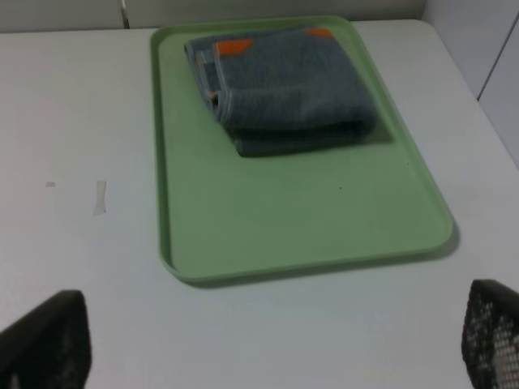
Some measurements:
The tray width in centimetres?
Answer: 26.7
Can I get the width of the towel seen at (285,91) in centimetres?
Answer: 16.9
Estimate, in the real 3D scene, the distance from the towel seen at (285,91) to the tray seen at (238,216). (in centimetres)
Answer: 14.1
